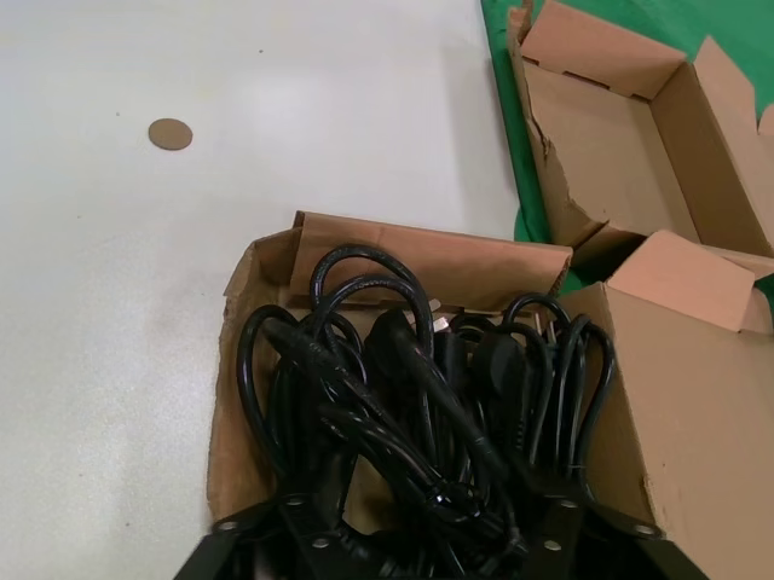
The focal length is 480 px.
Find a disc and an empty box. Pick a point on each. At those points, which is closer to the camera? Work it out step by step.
Disc: at (171, 134), depth: about 30.2 cm
Empty box: at (617, 145), depth: about 45.4 cm
Comparison: 30.2 < 45.4
Closer: disc
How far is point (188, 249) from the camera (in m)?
0.274
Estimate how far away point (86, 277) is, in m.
0.248
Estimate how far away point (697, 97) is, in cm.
45.7
